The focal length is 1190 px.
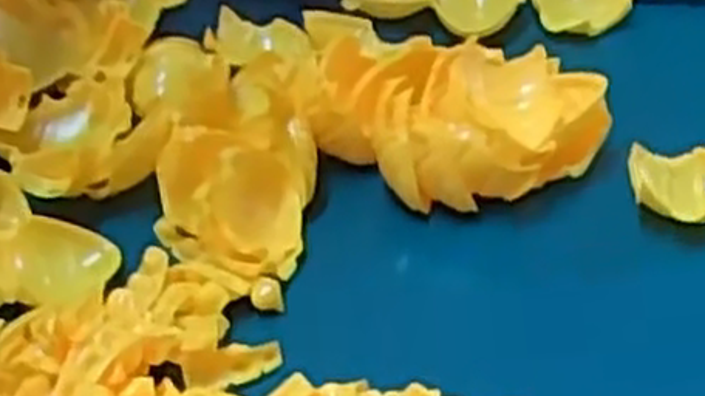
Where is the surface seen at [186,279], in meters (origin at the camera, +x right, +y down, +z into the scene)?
(-0.052, 0.025, 0.368)

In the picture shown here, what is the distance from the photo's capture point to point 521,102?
41.9cm

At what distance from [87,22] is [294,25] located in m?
0.085

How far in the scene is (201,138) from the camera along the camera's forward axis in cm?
40.2

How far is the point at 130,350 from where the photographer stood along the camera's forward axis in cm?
31.8

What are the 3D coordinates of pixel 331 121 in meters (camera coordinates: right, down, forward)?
(-0.007, -0.026, 0.413)

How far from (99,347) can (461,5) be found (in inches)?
10.20

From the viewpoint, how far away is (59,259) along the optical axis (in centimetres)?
38.4

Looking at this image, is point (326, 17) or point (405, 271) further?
point (326, 17)

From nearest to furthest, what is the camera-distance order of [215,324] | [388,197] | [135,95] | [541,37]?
[215,324] < [388,197] < [135,95] < [541,37]

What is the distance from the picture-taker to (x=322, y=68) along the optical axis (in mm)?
412

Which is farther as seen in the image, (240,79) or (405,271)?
(240,79)

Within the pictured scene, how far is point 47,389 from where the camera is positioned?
312 millimetres

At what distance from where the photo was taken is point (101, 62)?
1.500 feet

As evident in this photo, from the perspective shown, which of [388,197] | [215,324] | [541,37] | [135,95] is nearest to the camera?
[215,324]

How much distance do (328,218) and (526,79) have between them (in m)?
0.086

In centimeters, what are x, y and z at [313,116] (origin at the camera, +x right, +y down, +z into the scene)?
(-1.4, -2.8, 41.4)

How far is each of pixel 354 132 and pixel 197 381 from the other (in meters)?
0.115

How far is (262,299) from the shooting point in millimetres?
368

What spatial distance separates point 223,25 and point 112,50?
0.052m

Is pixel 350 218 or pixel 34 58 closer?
pixel 350 218

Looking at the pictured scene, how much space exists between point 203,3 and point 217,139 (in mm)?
105

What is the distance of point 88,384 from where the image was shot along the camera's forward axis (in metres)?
0.308
